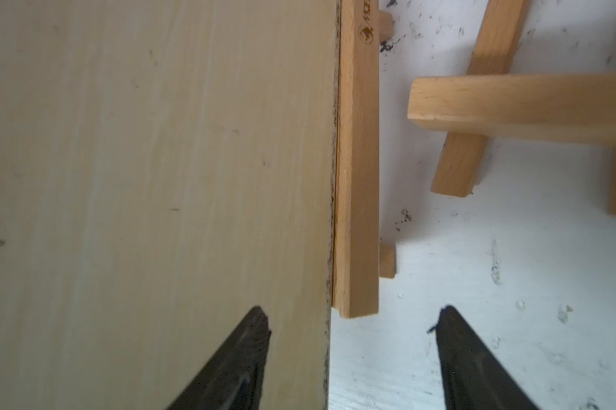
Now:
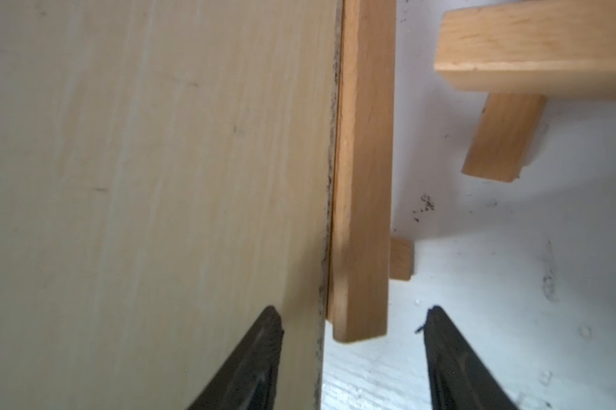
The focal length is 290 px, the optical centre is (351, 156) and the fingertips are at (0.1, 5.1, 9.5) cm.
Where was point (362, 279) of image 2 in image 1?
[359, 272]
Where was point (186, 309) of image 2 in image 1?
[235, 297]
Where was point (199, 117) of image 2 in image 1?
[241, 155]
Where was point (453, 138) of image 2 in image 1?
[424, 164]
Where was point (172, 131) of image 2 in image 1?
[224, 167]
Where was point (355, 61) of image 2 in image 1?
[351, 111]
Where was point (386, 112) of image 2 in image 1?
[374, 148]
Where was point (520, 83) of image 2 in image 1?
[466, 128]
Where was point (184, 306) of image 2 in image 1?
[234, 295]
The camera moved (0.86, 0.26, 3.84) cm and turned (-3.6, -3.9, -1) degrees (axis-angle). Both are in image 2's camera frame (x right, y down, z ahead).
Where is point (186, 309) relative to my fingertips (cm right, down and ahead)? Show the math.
Same point in image 1: (235, 297)
Lens distortion: small
With the camera's turn undone = (235, 297) rotated by (3.6, 3.9, 1) degrees = (258, 270)
Parallax in x = 258 - 186 = 72 px
Pixels from centre = 258 - 351 = -93 px
Depth = (focal length * move right - pixels from centre * move ahead) / parallax = (290 * 0.86 - (-93) * 3.84) / 72 = (249.4 - (-357.12)) / 72 = 606.52 / 72 = 8.4 cm
Right of the camera: about -4.8 cm
Down from the camera: about 4.2 cm
From the fingertips = (right, down, depth) - fingertips = (-4.8, 4.2, 8.4) - (0.1, 5.1, 9.5) = (-4.9, -0.9, -1.1) cm
Would closing now pinch that exact spot? maybe
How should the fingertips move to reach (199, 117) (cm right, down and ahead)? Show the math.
Same point in image 1: (241, 155)
Lens distortion: small
With the camera's turn undone = (241, 155) rotated by (3.6, 3.9, 1) degrees = (263, 135)
Parallax in x = 263 - 199 = 64 px
Pixels from centre = 263 - 351 = -88 px
Depth = (focal length * move right - pixels from centre * move ahead) / parallax = (290 * 0.86 - (-88) * 3.84) / 64 = (249.4 - (-337.92)) / 64 = 587.32 / 64 = 9.2 cm
Right of the camera = (x - centre x) * depth / focal length = (199 - 351) * 9.2 / 290 = -4.8 cm
Down from the camera = (y - centre y) * depth / focal length = (117 - 156) * 9.2 / 290 = -1.2 cm
From the fingertips = (right, down, depth) - fingertips = (-4.8, -1.2, 9.2) - (0.1, 5.1, 9.5) = (-4.9, -6.3, -0.3) cm
Would closing now pinch that exact spot? no
